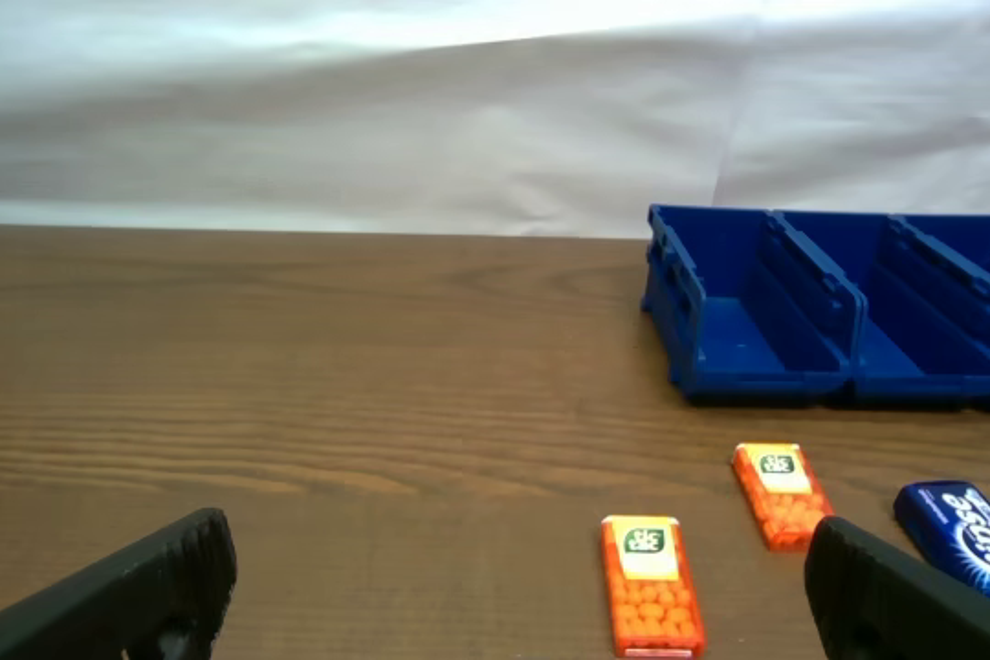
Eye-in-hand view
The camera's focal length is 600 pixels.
side-to-side offset of the orange box at <657, 622> from fingertips

Around 5.7 centimetres to the right.

Along the approach direction, how far must the gripper still advance to reach the orange box at <657, 622>?

Close to 10.3 centimetres.

What's the image-vertical offset of the orange box at <657, 622> from the gripper's line in the wrist camera?

Go 14.9 centimetres down.

